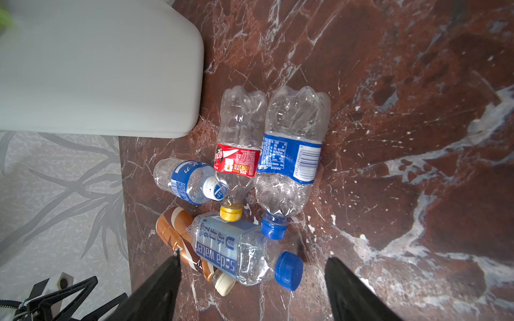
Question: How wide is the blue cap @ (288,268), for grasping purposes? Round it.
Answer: 0.03m

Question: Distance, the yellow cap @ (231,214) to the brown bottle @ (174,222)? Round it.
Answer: 0.13m

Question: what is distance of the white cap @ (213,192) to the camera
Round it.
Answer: 0.25m

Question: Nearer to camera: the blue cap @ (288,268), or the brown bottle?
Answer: the blue cap

